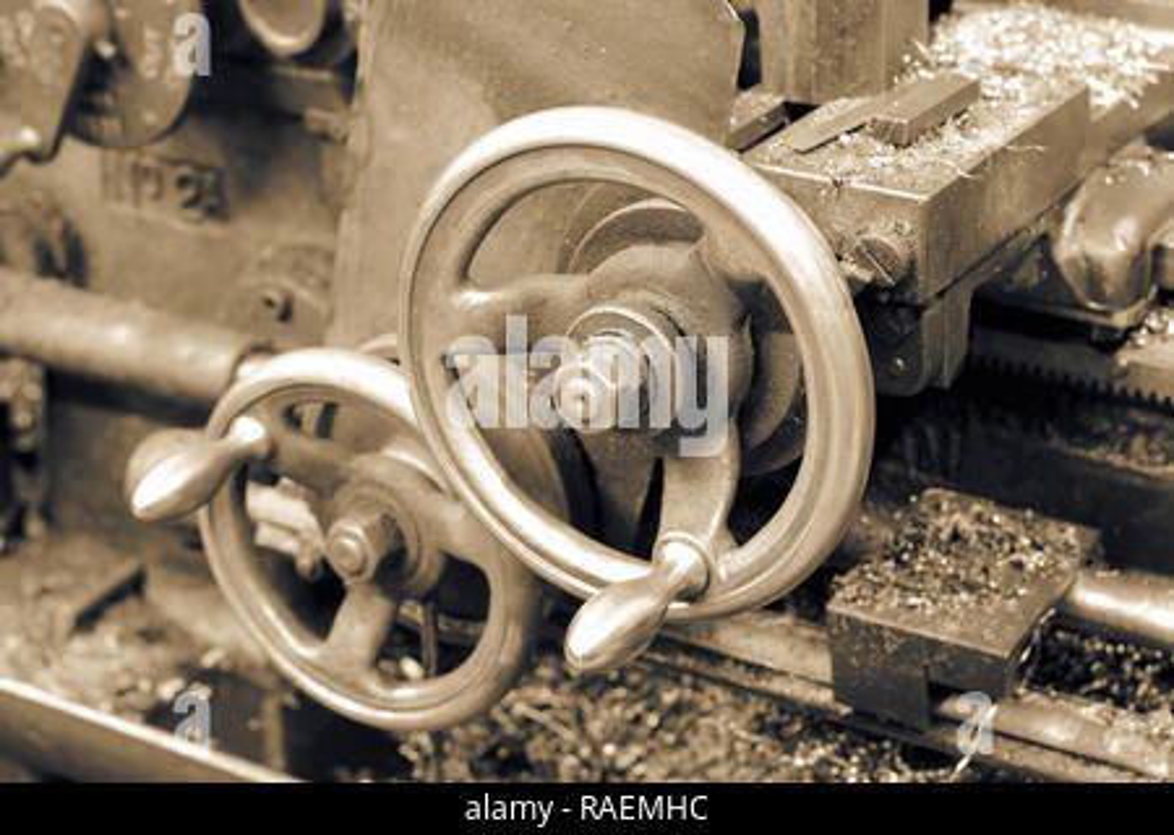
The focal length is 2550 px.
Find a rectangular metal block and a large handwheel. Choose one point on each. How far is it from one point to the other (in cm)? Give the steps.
Rectangular metal block: at (940, 186), depth ≈ 96.3 cm
Large handwheel: at (656, 311), depth ≈ 97.0 cm
Offset in the image plane ≈ 11.7 cm
Depth offset = 97.0 - 96.3 = 0.7 cm
Straight-line distance = √(offset in the image plane² + depth offset²) = √(11.7² + 0.7²) = 11.7 cm
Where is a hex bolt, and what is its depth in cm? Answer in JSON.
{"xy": [603, 384], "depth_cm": 94.7}
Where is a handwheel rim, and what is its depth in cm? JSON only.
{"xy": [786, 280], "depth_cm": 90.5}
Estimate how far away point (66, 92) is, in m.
1.258
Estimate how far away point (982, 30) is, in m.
1.142
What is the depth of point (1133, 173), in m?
1.104
